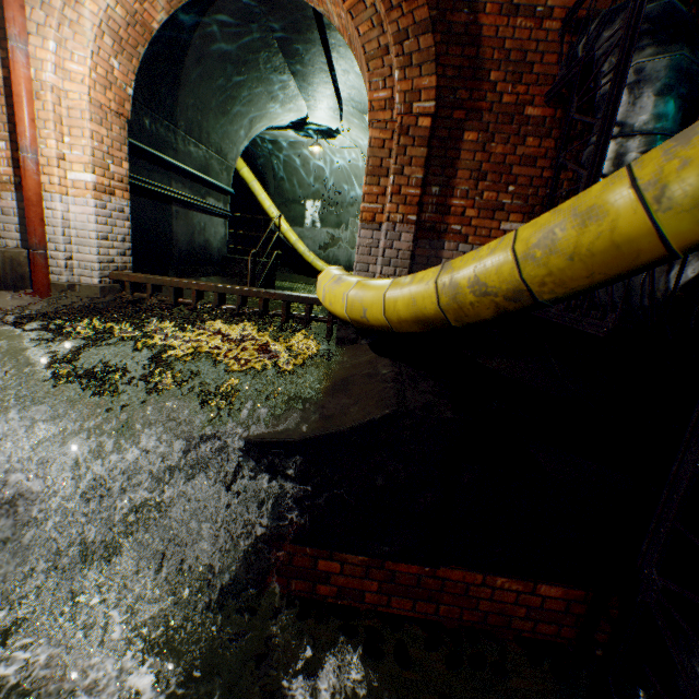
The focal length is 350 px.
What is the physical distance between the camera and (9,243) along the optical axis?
14.2 feet

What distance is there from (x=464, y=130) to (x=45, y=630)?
600 cm

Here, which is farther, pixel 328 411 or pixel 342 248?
pixel 342 248

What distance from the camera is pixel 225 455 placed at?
207 cm

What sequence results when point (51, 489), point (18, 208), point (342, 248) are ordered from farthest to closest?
point (342, 248) → point (18, 208) → point (51, 489)

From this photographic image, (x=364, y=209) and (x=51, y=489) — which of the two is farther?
(x=364, y=209)

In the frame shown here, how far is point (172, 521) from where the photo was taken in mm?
2566

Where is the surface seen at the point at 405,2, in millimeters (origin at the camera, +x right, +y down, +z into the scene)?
(530, -3269, 3295)

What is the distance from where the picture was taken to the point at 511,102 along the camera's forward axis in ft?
11.5

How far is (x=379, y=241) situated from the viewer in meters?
3.99

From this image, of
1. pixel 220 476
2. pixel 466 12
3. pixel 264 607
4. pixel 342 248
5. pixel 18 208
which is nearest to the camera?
pixel 220 476

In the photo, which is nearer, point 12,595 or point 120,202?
point 12,595

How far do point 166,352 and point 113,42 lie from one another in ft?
11.7

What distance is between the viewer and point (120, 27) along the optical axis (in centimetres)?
393

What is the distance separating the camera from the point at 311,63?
21.7 feet

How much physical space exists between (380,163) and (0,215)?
15.2 feet

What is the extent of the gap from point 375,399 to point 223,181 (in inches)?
335

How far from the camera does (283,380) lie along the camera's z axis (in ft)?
10.1

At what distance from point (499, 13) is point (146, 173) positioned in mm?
5570

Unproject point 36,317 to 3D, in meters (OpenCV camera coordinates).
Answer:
(-3.37, -0.35, 3.76)

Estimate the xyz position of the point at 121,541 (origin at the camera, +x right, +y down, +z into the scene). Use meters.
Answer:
(-1.73, 1.45, 2.65)

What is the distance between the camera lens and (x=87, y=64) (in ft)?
12.5

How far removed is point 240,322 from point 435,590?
11.8 ft
